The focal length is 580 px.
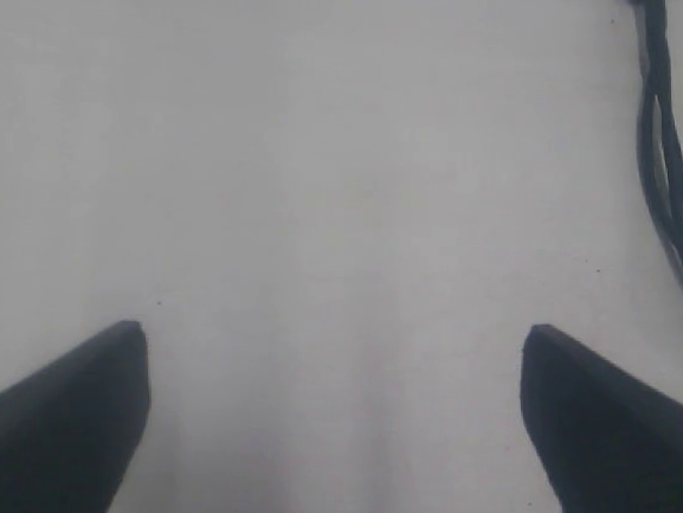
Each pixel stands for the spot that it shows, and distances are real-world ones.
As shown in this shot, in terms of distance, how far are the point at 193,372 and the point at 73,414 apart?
17.8 centimetres

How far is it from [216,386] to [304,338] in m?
0.046

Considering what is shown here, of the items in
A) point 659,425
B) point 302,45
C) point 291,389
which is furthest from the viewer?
point 302,45

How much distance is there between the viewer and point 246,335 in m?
0.276

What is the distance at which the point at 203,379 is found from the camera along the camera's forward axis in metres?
0.265

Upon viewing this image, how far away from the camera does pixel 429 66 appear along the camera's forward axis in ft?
1.155

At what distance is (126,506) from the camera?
0.800 ft

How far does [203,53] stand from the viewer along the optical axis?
320mm

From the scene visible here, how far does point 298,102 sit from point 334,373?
150mm

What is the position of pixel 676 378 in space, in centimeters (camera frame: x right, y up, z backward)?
(17.8, -6.4, -31.8)

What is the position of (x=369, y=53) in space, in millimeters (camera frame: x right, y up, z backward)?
(17, 122, -345)

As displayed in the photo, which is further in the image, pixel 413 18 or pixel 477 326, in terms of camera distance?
pixel 413 18

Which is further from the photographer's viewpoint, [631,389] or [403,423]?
[403,423]

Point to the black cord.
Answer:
(661,164)

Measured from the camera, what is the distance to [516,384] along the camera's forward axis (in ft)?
0.975

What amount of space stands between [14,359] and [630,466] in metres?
0.246

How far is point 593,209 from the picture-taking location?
34.3 centimetres

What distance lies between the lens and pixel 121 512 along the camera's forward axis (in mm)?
243
